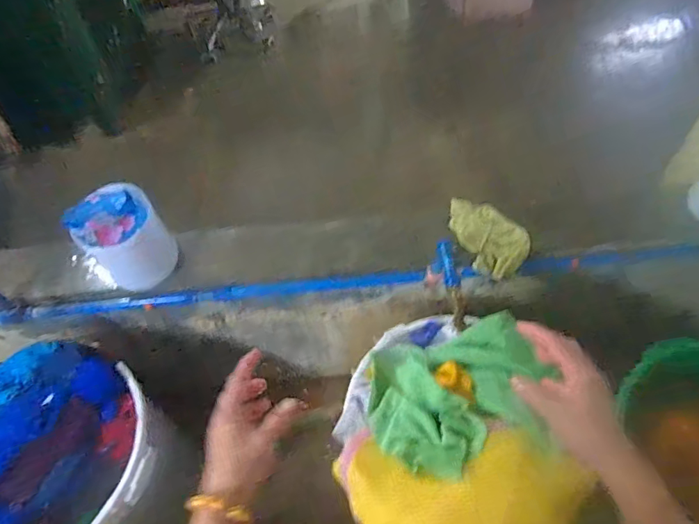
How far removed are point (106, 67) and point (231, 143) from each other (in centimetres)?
70.1

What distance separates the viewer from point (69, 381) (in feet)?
3.181

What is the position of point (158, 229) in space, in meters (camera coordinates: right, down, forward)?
(-0.389, -0.066, 0.979)

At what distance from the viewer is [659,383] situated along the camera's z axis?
109.0 cm

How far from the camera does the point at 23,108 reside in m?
2.122

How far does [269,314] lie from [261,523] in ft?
1.819

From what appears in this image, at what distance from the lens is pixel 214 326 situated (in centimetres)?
119.1

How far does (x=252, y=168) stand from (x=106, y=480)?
2040 millimetres

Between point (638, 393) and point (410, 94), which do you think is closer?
point (638, 393)

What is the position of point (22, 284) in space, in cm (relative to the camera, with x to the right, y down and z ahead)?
(-71.3, 4.9, 105.1)

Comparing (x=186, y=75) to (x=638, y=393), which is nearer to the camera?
(x=638, y=393)

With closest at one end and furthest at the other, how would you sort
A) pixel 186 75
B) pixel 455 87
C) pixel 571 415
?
1. pixel 571 415
2. pixel 186 75
3. pixel 455 87

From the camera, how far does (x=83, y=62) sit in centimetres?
210.5

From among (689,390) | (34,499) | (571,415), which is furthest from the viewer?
(689,390)

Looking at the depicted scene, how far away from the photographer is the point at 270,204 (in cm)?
280.5

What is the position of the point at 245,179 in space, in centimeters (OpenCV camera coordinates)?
(-58.9, -46.9, 273.7)

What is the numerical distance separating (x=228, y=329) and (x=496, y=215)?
0.699m

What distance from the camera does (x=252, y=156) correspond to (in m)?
2.732

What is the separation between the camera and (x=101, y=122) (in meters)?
2.284

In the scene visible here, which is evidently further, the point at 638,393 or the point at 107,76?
the point at 107,76

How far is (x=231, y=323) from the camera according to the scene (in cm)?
119.4

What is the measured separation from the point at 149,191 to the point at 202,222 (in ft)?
1.037

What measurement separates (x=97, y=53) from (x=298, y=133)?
1051 millimetres
